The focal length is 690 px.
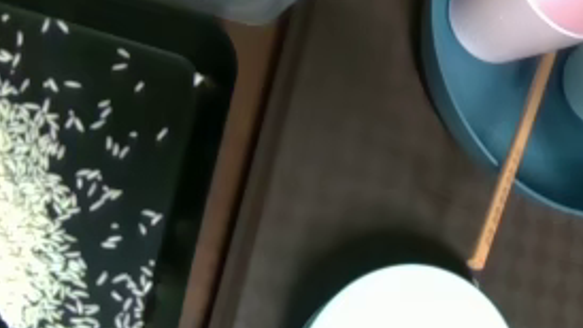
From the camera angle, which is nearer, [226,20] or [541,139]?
[226,20]

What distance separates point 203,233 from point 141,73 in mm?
85

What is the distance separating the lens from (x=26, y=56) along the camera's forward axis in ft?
1.095

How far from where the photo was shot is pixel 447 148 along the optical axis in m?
0.398

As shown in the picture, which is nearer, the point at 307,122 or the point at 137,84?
the point at 137,84

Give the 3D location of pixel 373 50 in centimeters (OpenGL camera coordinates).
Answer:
(4.7, 6.6, -39.2)

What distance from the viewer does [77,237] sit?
33.0 centimetres

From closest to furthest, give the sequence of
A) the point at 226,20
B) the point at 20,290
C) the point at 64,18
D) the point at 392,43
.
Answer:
the point at 20,290, the point at 64,18, the point at 226,20, the point at 392,43

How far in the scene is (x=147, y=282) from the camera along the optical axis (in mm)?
338

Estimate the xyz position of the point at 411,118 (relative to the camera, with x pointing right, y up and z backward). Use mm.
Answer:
(69, 27, -394)

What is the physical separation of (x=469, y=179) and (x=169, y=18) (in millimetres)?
192

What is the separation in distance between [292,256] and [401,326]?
2.57 inches

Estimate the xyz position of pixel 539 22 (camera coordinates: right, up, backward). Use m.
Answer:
(0.121, 0.069, -0.326)

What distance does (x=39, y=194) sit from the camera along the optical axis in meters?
0.327

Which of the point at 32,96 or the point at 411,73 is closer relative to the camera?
the point at 32,96

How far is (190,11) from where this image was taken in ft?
1.170

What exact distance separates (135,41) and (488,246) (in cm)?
21.5

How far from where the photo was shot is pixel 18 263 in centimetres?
32.0

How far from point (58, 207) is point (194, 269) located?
0.070 m

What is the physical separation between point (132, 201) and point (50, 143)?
0.154ft

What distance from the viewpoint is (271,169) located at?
36.4 cm

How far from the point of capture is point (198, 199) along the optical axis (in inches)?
13.48

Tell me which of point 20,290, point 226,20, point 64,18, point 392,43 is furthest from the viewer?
point 392,43
